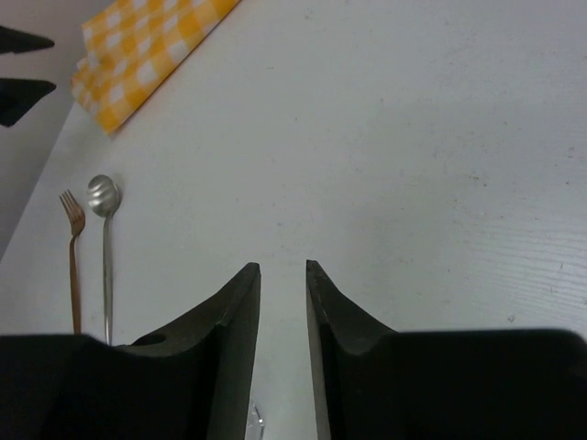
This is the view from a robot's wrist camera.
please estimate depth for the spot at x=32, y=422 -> Roughly 2.9 centimeters
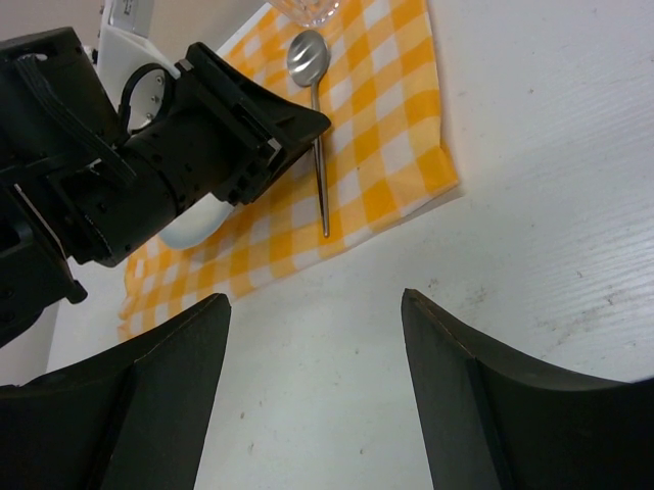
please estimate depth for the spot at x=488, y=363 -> Roughly 7.8 centimeters
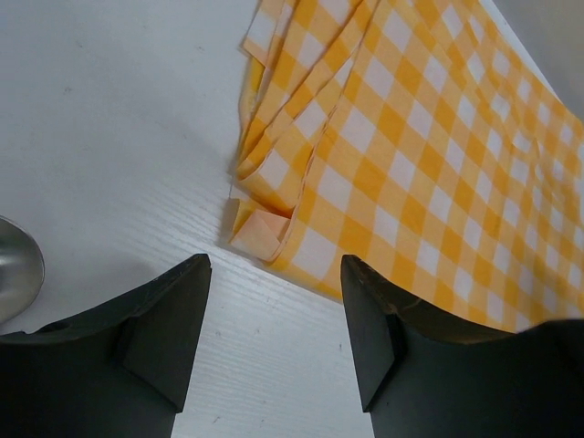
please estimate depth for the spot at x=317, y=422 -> Roughly 22.5 centimeters
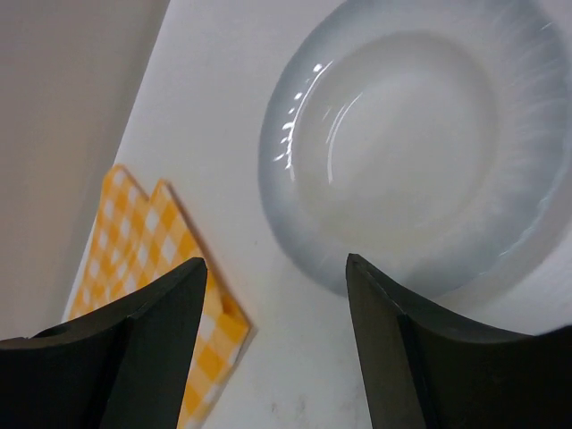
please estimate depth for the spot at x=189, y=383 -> Roughly 34.7 centimeters
